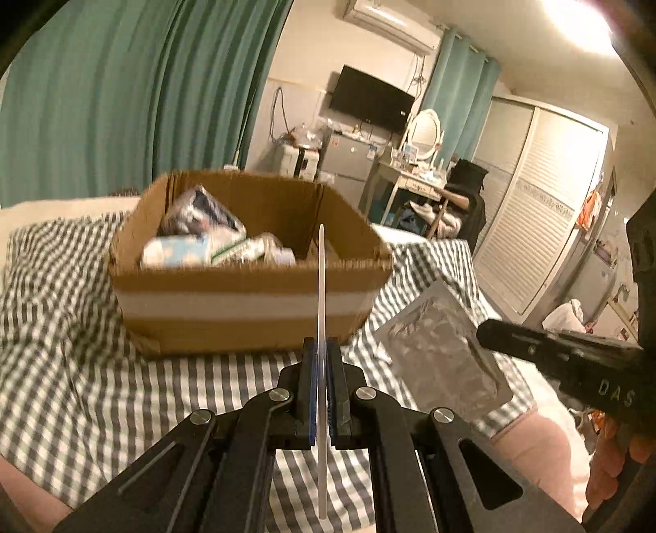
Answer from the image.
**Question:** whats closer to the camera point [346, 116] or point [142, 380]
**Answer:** point [142, 380]

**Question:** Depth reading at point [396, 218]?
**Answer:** 1.90 m

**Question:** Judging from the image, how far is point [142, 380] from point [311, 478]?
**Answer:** 0.20 m

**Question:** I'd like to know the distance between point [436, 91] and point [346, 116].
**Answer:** 0.97 m

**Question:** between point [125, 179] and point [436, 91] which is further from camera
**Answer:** point [436, 91]

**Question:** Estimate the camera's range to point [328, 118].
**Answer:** 1.78 m

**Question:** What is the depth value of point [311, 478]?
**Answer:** 0.19 m

